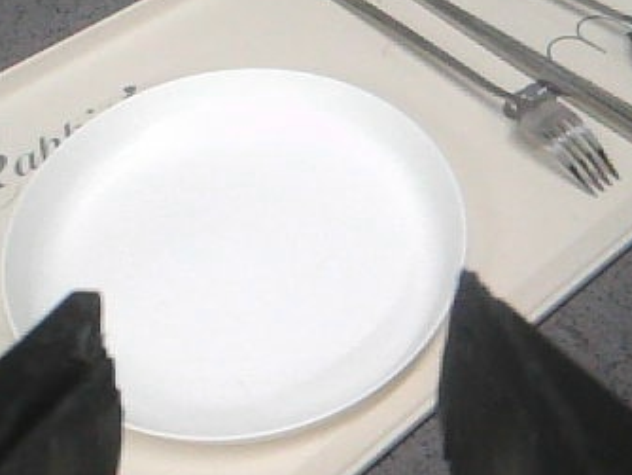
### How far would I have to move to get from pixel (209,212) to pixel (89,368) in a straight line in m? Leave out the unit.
0.291

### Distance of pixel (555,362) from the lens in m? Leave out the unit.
0.099

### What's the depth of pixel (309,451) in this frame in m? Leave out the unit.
0.327

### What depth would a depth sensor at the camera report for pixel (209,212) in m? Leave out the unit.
0.393

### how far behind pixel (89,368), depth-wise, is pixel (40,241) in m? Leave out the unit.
0.273

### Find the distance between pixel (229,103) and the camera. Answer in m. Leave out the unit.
0.423

